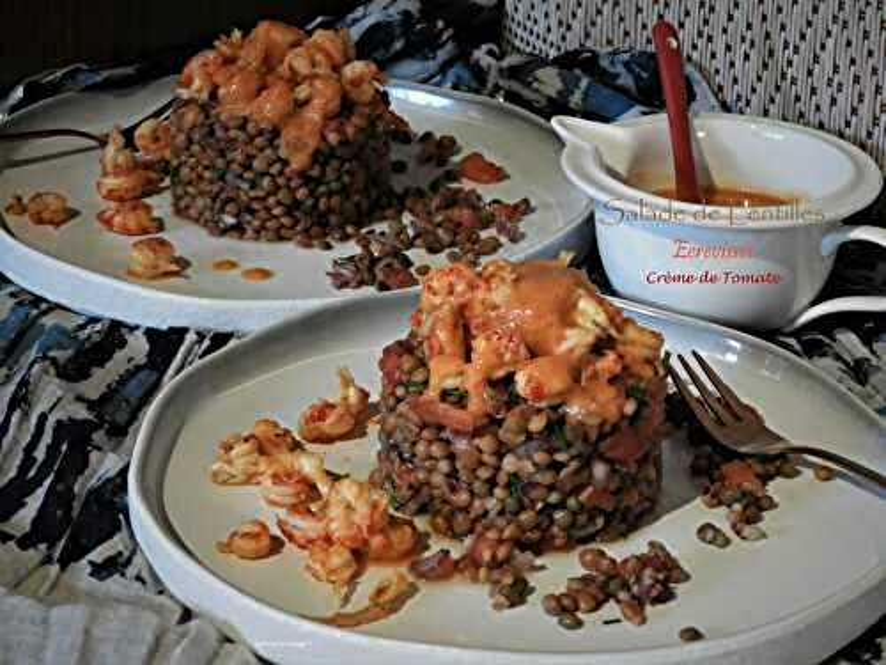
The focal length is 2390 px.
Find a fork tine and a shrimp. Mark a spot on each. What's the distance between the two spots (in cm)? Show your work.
Fork tine: pixel (707, 394), depth ≈ 74.7 cm
Shrimp: pixel (254, 454), depth ≈ 71.9 cm
Offset across the image ≈ 14.1 cm
Depth offset = 74.7 − 71.9 = 2.8 cm
Total distance = √(offset across the image² + depth offset²) = √(14.1² + 2.8²) = 14.4 cm
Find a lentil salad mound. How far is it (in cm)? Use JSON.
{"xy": [523, 410], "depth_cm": 67.7}
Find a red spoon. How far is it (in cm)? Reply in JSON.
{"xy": [676, 109], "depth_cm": 85.4}
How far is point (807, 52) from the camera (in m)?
0.95
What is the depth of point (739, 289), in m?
0.81
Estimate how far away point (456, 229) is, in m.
0.89
